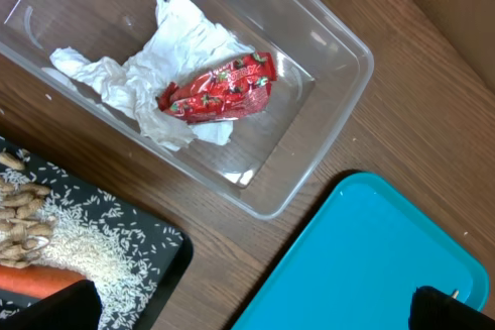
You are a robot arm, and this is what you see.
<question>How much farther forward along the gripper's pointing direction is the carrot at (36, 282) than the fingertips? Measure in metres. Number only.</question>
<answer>0.173</answer>
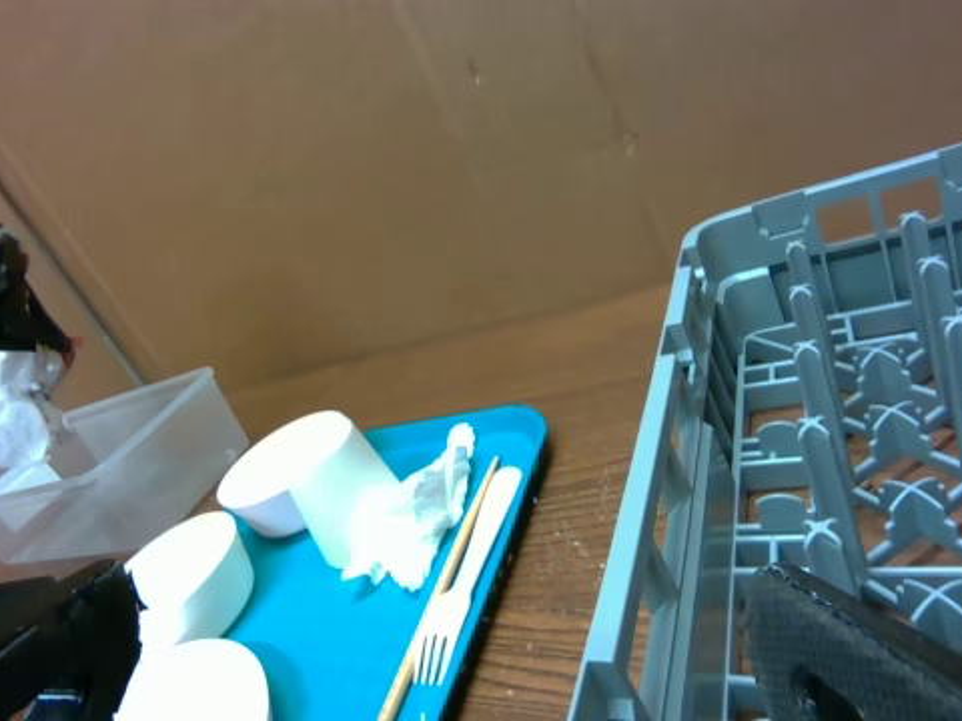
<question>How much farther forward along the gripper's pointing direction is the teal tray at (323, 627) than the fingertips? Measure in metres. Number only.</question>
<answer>0.221</answer>
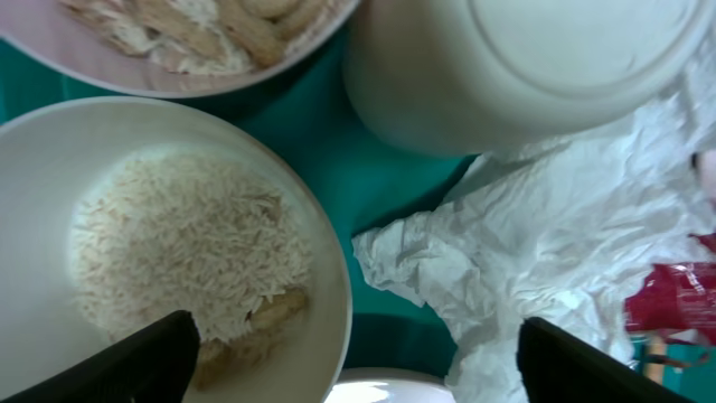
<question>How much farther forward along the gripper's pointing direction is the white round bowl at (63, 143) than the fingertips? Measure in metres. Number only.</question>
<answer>0.030</answer>
